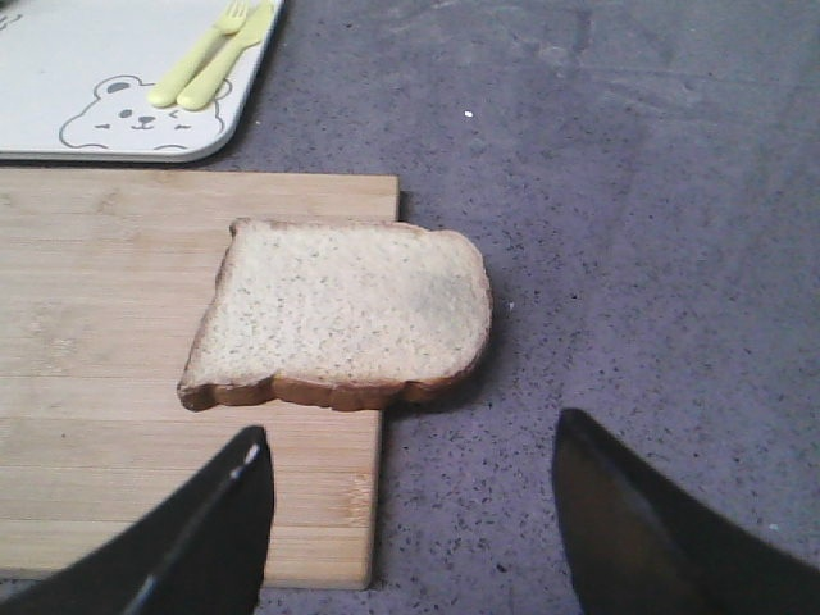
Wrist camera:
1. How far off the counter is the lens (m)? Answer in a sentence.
The camera is at 0.268 m.
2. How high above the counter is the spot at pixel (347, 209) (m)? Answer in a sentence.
It's 0.016 m up.
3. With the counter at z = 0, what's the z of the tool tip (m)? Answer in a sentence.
I'd estimate 0.158 m.
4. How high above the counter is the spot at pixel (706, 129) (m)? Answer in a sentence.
Its height is 0.000 m.
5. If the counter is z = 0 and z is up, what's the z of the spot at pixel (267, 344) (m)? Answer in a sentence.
Its height is 0.032 m.
